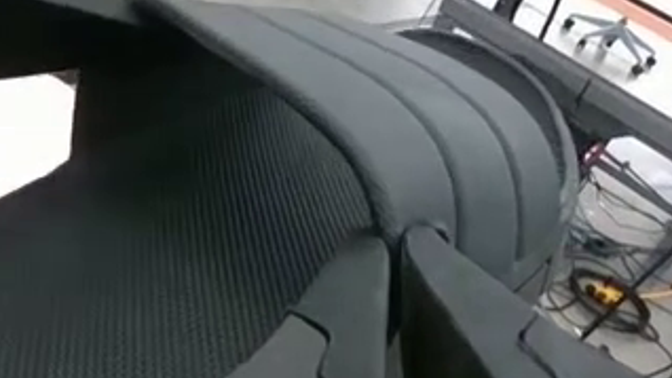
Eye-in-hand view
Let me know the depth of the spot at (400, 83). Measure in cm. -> It's about 13.7cm away.
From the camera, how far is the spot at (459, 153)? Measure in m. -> About 0.134m.
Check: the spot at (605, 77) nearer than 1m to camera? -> No.
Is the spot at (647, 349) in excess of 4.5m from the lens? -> No.
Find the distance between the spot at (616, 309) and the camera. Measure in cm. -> Close to 221.2cm.
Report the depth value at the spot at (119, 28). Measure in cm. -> Around 13.1cm.
